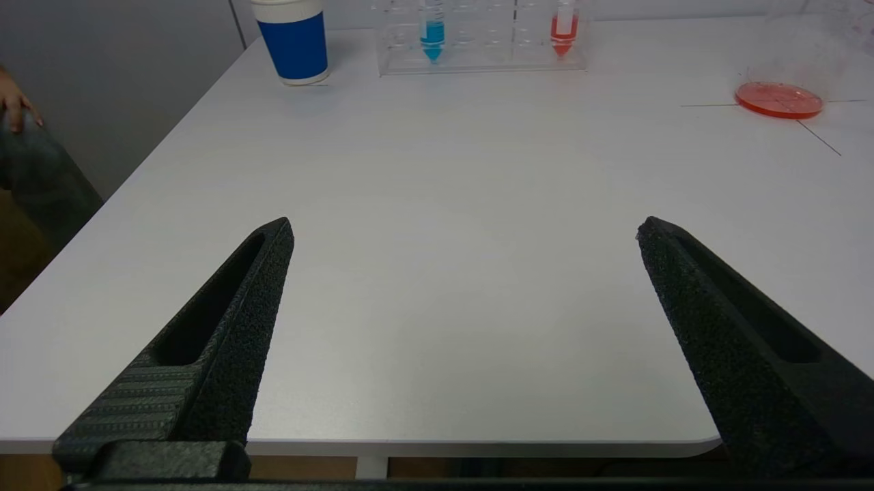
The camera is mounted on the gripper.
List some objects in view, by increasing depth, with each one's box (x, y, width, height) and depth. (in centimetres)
clear flask with red liquid: [735, 0, 135, 119], 41.3 cm
blue paper cup: [251, 0, 77, 85], 45.8 cm
tube with red liquid: [551, 0, 29, 58], 47.5 cm
tube with blue liquid: [420, 0, 25, 64], 49.1 cm
clear plastic tube rack: [373, 0, 220, 75], 50.6 cm

